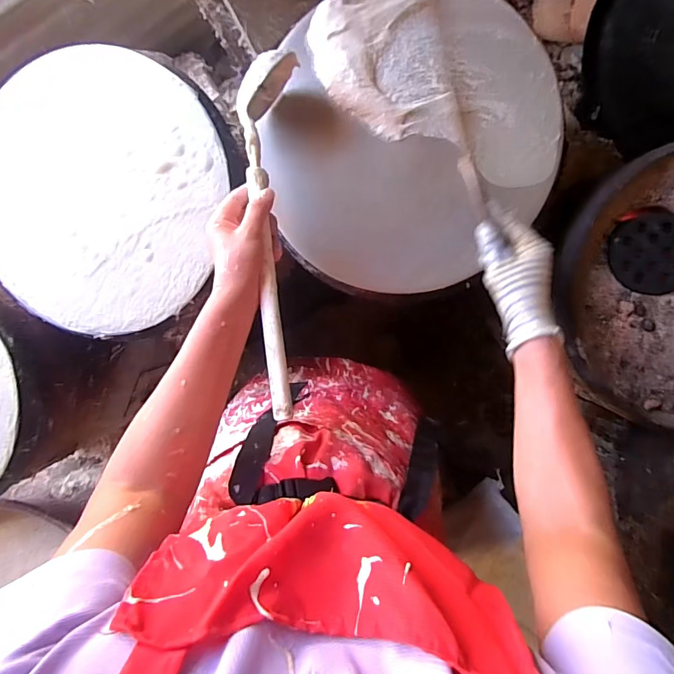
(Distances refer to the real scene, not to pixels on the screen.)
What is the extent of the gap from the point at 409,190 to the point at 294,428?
316mm

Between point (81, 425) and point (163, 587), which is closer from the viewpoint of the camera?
point (163, 587)

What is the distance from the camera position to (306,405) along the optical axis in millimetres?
591

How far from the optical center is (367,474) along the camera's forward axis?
0.457 m

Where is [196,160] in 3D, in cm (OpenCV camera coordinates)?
(-18.4, -23.1, 57.6)

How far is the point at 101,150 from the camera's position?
0.595 m

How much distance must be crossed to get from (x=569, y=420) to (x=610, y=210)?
0.291 metres

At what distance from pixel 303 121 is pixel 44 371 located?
54.9cm

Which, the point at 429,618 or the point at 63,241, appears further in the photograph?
the point at 63,241

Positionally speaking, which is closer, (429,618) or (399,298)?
(429,618)

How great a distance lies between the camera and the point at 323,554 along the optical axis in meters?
0.293

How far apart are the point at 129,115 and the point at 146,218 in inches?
5.39

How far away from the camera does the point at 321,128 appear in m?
0.548

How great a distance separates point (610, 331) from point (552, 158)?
0.227 meters

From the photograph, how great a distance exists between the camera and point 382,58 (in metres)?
0.520

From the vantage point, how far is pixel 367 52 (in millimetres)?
518

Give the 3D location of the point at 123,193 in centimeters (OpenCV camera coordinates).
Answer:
(-28.3, -19.0, 58.5)

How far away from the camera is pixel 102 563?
11.04 inches

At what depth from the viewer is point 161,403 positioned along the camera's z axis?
40.0cm

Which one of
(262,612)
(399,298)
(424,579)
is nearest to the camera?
(262,612)

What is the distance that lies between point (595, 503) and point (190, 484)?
36.3 cm

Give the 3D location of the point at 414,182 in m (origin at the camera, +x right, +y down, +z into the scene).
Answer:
(0.093, -0.186, 0.532)

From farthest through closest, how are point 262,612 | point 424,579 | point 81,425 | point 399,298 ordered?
point 81,425 > point 399,298 > point 424,579 > point 262,612
